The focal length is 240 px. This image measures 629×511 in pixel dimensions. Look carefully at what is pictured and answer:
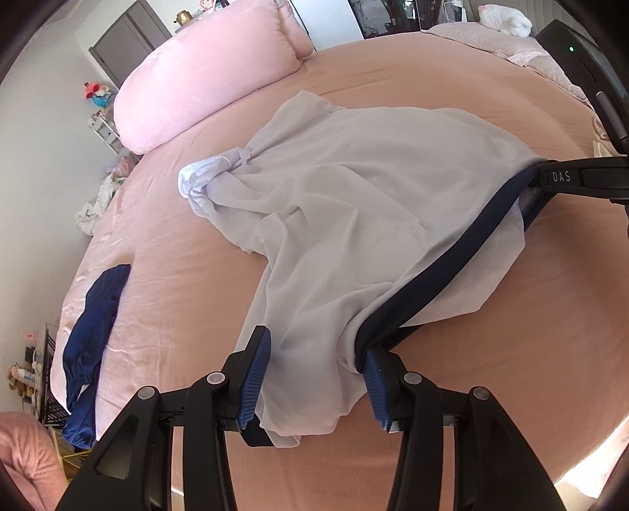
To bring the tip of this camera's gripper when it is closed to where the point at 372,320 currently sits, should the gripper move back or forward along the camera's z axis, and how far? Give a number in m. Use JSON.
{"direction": "back", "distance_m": 0.023}

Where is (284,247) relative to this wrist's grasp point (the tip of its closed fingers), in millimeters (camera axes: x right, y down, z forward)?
(-20, -51, 52)

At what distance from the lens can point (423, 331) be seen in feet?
0.452

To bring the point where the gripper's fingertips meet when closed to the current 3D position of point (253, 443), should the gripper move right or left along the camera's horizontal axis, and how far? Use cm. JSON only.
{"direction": "left", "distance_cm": 3.7}

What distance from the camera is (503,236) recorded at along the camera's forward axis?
124 millimetres

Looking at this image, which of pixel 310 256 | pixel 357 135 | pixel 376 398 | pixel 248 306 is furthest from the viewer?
pixel 357 135

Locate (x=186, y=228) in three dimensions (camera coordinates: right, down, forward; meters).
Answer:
(-0.180, -0.059, 0.316)

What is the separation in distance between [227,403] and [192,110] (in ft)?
3.020

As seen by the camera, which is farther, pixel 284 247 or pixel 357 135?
pixel 357 135

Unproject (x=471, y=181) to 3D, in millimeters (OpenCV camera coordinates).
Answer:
(129, -71, 155)

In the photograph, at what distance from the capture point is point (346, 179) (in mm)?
203

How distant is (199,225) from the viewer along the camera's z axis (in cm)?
30.2

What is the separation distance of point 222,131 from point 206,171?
288 millimetres

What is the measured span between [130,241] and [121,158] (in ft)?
6.445

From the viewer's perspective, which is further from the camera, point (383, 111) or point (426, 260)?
point (383, 111)

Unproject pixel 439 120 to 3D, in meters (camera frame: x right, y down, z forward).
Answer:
(0.144, -0.166, 0.206)

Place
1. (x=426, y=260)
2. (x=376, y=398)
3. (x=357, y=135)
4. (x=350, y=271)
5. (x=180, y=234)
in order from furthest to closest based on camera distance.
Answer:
1. (x=180, y=234)
2. (x=357, y=135)
3. (x=350, y=271)
4. (x=426, y=260)
5. (x=376, y=398)

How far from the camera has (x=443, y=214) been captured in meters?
0.152

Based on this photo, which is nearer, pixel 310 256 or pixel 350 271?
pixel 350 271

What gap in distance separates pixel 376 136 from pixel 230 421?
0.887 feet

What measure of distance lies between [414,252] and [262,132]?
33.1 cm

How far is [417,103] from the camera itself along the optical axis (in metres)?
0.278

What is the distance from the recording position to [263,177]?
278 millimetres

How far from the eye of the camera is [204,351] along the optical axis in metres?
0.192

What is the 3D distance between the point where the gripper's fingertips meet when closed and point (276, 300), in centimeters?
3.6

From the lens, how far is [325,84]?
1.454 feet
